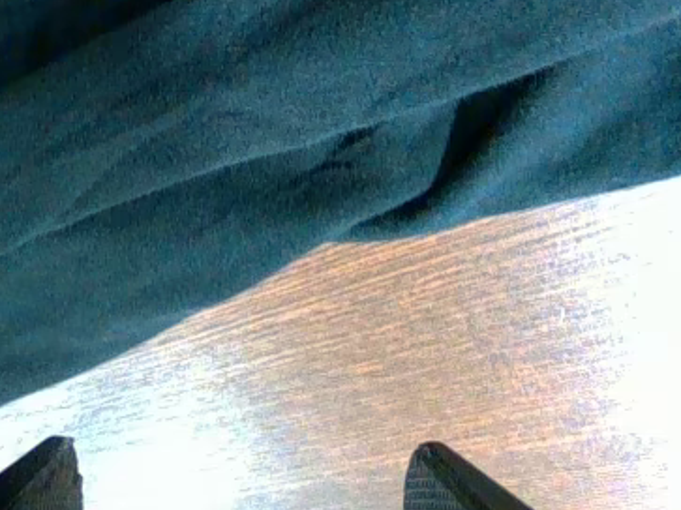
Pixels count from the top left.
What's the z-distance of the point at (x=469, y=90) from the camera?
(A) 2.9 inches
(B) 6.0 inches
(C) 0.7 inches
(D) 1.4 inches
Answer: B
Estimate the distance from the camera to the point at (x=242, y=505).
(A) 10.3 inches
(B) 17.0 inches
Answer: A
From the camera, how far is the point at (x=655, y=297)?
(A) 27.0 inches
(B) 14.3 inches
(C) 7.6 inches
Answer: C
Please determine how far apart the point at (x=32, y=261) and the point at (x=211, y=179) are.
(A) 5.1 inches
(B) 2.9 inches
Answer: B
Find the depth of the point at (x=398, y=342).
(A) 8.3 inches
(B) 4.0 inches
(C) 35.4 inches
(D) 17.2 inches
Answer: A
Tell me the distance from the viewpoint to the point at (x=32, y=261).
(A) 15.3 inches
(B) 7.6 inches
(C) 3.8 inches
Answer: B
Which of these is closer to the viewer: the point at (x=364, y=27) or the point at (x=211, y=179)?
(A) the point at (x=211, y=179)
(B) the point at (x=364, y=27)
Answer: B
How far are the point at (x=364, y=27) and the point at (x=398, y=342) from each other?
(A) 2.3 inches
(B) 4.3 inches
Answer: B
